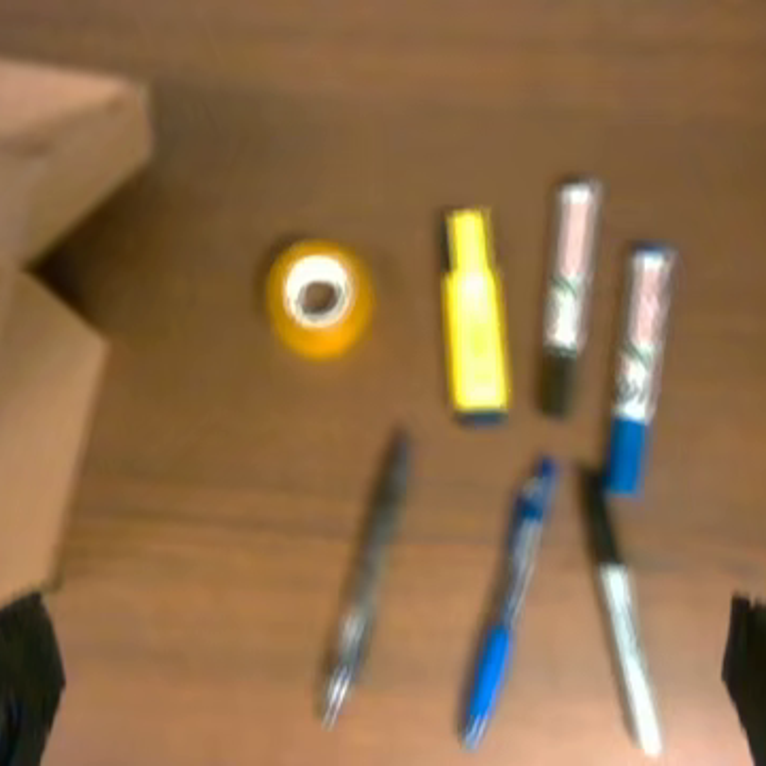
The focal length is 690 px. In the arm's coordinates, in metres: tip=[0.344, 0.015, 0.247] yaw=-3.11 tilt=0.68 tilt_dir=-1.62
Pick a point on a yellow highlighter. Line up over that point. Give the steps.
Yellow highlighter: pixel (475, 311)
Spot straight below the gripper: (369, 579)
Offset right in the image ≈ 0.053 m
Offset up in the image ≈ 0.136 m
Image right, in the arm's axes = (cos(yaw), sin(yaw)) = (cos(-3.11), sin(-3.11)) = (-1.000, -0.032)
Image up, in the arm's axes = (-sin(yaw), cos(yaw)) = (0.032, -1.000)
Move = offset right × image right + offset up × image up = 0.053 × (-1.000, -0.032) + 0.136 × (0.032, -1.000) = (-0.049, -0.138) m
Target = tip + move = (0.344, 0.015) + (-0.049, -0.138) = (0.295, -0.123) m
Length of the move = √((-0.049)² + (-0.138)²) = 0.146 m
Already lined up (within 0.02 m)? 0.146 ≥ 0.02, so no
